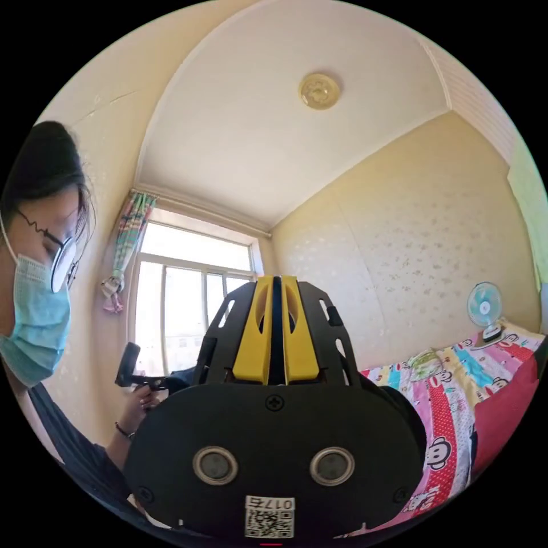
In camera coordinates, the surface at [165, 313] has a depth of 1.65 m.
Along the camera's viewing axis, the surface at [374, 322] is 1.67 m out.
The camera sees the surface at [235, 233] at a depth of 2.69 m.
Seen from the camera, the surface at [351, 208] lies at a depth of 2.01 m.
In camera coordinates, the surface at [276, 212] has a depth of 2.87 m.
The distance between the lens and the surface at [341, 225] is 2.12 m.
